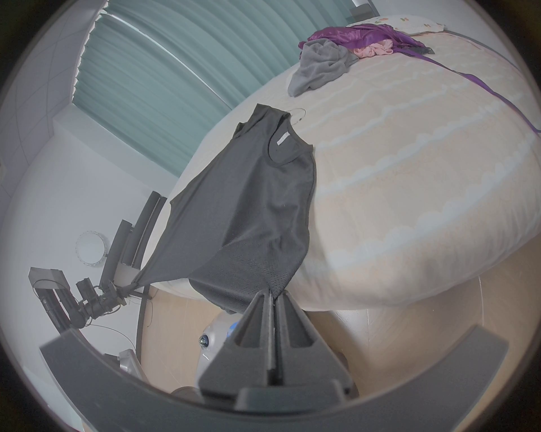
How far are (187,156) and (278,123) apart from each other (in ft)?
7.541

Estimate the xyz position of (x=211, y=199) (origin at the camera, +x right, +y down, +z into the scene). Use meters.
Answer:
(-0.136, -0.039, 0.325)

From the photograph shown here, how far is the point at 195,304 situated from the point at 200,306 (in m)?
0.064

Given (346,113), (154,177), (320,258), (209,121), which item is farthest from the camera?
(154,177)

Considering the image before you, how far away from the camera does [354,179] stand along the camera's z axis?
0.139 m

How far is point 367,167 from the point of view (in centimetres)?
13.5

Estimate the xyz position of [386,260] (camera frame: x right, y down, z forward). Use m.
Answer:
(0.092, 0.035, 0.094)

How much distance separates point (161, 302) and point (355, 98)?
2119 mm

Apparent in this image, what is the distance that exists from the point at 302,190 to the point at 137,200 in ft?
8.708

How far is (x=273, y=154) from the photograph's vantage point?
25.3 cm

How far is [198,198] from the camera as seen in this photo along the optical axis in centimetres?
40.3

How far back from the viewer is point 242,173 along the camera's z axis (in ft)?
0.910

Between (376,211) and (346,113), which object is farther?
(346,113)

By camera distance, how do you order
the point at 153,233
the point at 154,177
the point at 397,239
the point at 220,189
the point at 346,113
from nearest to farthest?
the point at 397,239 → the point at 346,113 → the point at 220,189 → the point at 153,233 → the point at 154,177

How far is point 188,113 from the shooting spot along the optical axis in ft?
4.692

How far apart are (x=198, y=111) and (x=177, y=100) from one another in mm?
306

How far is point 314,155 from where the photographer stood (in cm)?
19.2

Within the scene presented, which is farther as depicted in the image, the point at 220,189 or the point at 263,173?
the point at 220,189

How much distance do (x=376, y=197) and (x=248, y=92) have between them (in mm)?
1728

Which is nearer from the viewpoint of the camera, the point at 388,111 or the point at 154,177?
the point at 388,111

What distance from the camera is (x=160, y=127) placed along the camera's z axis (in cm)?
154.2

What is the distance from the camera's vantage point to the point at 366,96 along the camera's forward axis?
0.179m

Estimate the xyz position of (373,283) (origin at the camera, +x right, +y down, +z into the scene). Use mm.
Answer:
(84, 55, 97)
